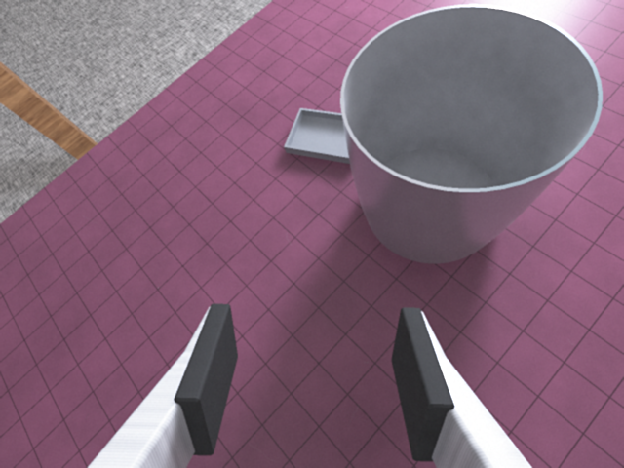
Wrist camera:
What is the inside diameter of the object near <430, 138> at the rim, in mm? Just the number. 130
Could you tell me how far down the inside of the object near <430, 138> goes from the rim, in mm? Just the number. 133
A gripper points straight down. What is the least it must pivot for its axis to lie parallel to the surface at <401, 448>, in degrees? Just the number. 90
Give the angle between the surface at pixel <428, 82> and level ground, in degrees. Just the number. 88
